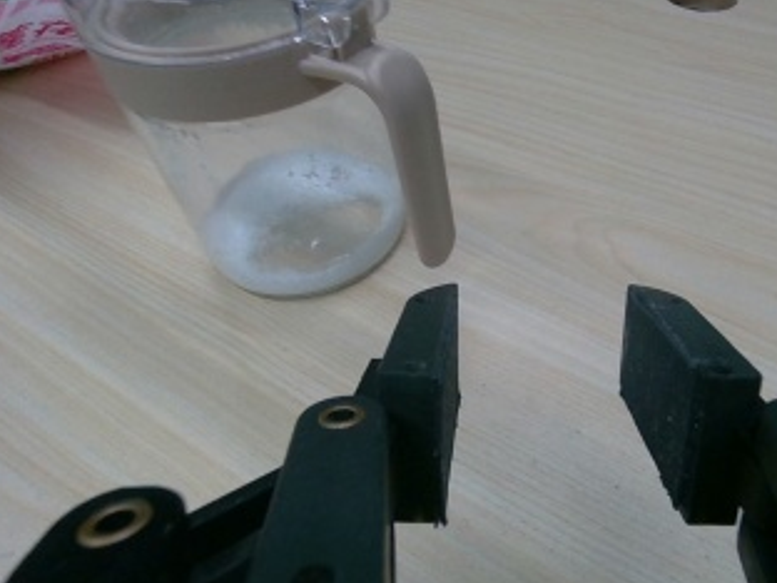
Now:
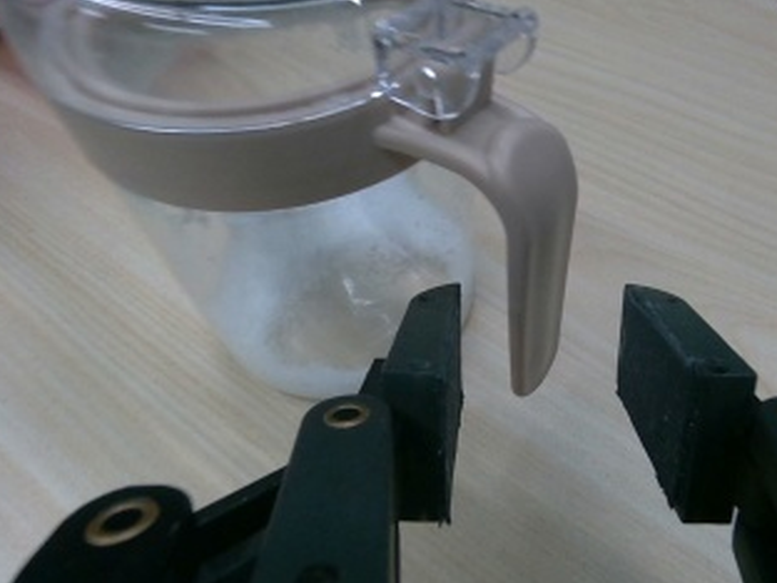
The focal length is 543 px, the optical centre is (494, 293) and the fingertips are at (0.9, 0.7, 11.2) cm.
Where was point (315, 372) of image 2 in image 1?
[284, 275]
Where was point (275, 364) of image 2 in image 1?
[253, 272]
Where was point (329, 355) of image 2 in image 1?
[295, 264]
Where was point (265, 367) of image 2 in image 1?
[246, 277]
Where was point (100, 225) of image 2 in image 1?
[113, 199]
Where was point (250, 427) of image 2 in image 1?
[238, 321]
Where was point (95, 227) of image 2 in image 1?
[110, 201]
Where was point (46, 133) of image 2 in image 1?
[67, 140]
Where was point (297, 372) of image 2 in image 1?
[270, 276]
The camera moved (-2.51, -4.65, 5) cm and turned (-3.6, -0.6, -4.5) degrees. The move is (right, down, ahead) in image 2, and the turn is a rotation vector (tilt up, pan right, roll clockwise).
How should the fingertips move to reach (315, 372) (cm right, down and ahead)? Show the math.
Match in image 1: (284, 275)
Lens distortion: small
Without the rotation = (284, 275) rotated by (3.6, 0.6, 4.5) degrees = (293, 225)
Parallax in y = 225 - 372 = -147 px
Pixels from centre = 225 - 293 = -68 px
Depth = (focal length × move down - pixels from centre × move ahead) / parallax = (543 × (-4.65) - (-68) × 5) / (-147) = (-2524.95 - (-340)) / (-147) = -2184.95 / (-147) = 14.9 cm
Right of the camera = (x - centre x) × depth / focal length = (315 - 494) × 14.9 / 543 = -4.9 cm
Down from the camera = (y - centre y) × depth / focal length = (372 - 293) × 14.9 / 543 = 2.2 cm
From the fingertips = (right, down, depth) - fingertips = (-4.9, 2.2, 14.9) - (0.9, 0.7, 11.2) = (-5.8, 1.5, 3.7) cm
If I closed now, would that point be between the fingertips? no
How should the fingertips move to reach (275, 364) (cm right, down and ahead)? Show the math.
Match in image 1: (253, 272)
Lens distortion: small
Without the rotation = (253, 272) rotated by (3.6, 0.6, 4.5) degrees = (262, 219)
Parallax in y = 219 - 364 = -145 px
Pixels from centre = 219 - 293 = -74 px
Depth = (focal length × move down - pixels from centre × move ahead) / parallax = (543 × (-4.65) - (-74) × 5) / (-145) = (-2524.95 - (-370)) / (-145) = -2154.95 / (-145) = 14.9 cm
Right of the camera = (x - centre x) × depth / focal length = (275 - 494) × 14.9 / 543 = -6.0 cm
Down from the camera = (y - centre y) × depth / focal length = (364 - 293) × 14.9 / 543 = 1.9 cm
From the fingertips = (right, down, depth) - fingertips = (-6.0, 1.9, 14.9) - (0.9, 0.7, 11.2) = (-6.9, 1.2, 3.7) cm
If I closed now, would that point be between the fingertips? no
